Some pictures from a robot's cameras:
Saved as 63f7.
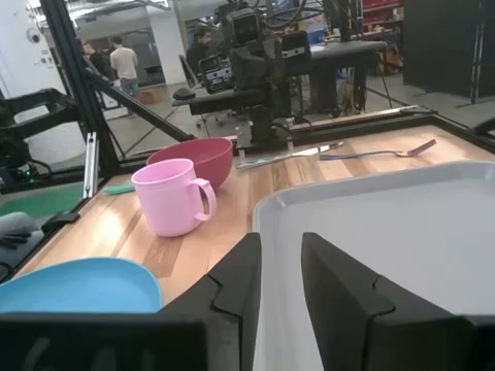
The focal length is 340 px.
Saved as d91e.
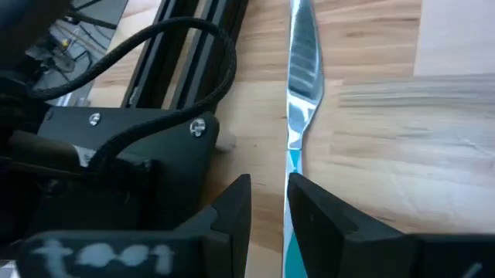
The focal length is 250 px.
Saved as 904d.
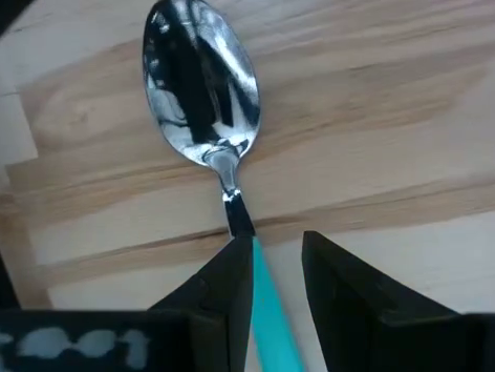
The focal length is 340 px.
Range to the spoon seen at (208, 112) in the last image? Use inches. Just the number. 5.1
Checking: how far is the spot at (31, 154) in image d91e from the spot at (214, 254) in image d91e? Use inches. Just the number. 3.7
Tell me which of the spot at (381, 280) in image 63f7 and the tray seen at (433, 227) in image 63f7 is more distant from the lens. tray seen at (433, 227) in image 63f7
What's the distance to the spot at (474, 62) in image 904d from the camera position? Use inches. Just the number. 5.0
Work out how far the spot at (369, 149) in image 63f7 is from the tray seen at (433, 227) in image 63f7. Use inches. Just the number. 11.6
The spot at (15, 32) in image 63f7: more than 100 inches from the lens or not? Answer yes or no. Yes
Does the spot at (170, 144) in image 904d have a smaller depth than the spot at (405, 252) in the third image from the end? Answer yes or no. Yes
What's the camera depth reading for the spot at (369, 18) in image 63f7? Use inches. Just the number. 179.9
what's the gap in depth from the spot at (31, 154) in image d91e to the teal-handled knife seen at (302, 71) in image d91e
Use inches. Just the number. 1.8
